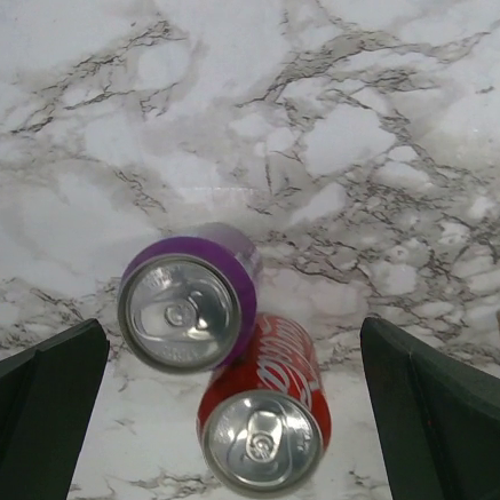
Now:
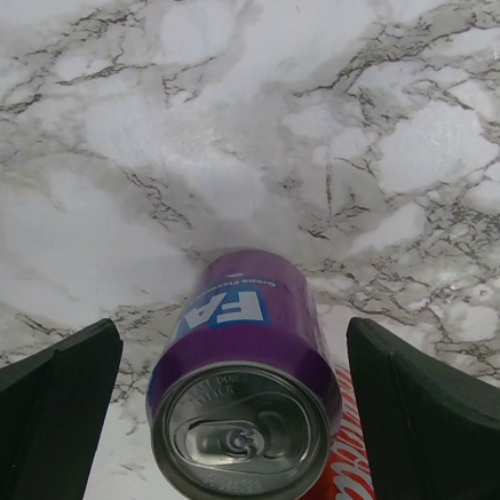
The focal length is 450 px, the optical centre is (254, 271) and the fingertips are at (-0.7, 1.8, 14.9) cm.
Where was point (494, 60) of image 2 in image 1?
[382, 72]
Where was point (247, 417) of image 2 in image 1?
[182, 296]
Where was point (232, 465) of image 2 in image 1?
[173, 336]
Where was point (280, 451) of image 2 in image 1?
[207, 324]
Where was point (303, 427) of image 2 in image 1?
[222, 306]
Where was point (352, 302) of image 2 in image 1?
[295, 265]
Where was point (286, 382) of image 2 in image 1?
[210, 272]
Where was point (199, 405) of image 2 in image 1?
[149, 290]
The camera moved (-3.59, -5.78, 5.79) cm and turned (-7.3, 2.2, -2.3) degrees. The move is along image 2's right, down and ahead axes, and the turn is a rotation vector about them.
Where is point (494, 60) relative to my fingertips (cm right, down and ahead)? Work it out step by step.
In image 1: (382, 72)
Lens distortion: small
Without the rotation = (382, 72) rotated by (7.3, -2.2, 2.3) degrees = (381, 7)
Shift in x = 381 − 494 = -113 px
Pixels from centre = 381 − 254 = 127 px
Depth = (focal length × move right − pixels from centre × move ahead) ÷ shift = (450 × (-3.59) − 127 × 5.79) ÷ (-113) = (-1615.5 − 735.33) ÷ (-113) = -2350.83 ÷ (-113) = 20.8 cm
Right of the camera ≈ 11.2 cm
Down from the camera ≈ -10.0 cm
From the fingertips = (right, down, depth) − fingertips = (11.2, -10.0, 20.8) − (-0.7, 1.8, 14.9) = (11.9, -11.8, 5.9) cm
Is that point where the fingertips would close? no
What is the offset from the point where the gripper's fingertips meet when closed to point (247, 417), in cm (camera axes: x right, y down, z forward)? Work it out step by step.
In image 1: (182, 296)
Lens distortion: small
Without the rotation = (182, 296) rotated by (7.3, -2.2, 2.3) degrees = (164, 235)
Shift in y = 235 − 417 = -182 px
Pixels from centre = 235 − 271 = -36 px
Depth = (focal length × move down − pixels from centre × move ahead) ÷ shift = (450 × (-5.78) − (-36) × 5.79) ÷ (-182) = (-2601 − (-208.44)) ÷ (-182) = -2392.56 ÷ (-182) = 13.1 cm
Right of the camera = (x − centre x) × depth ÷ focal length = (247 − 254) × 13.1 ÷ 450 = -0.2 cm
Down from the camera = (y − centre y) × depth ÷ focal length = (417 − 271) × 13.1 ÷ 450 = 4.3 cm
From the fingertips = (right, down, depth) − fingertips = (-0.2, 4.3, 13.1) − (-0.7, 1.8, 14.9) = (0.5, 2.5, -1.8) cm
Is that point where the fingertips would close? maybe
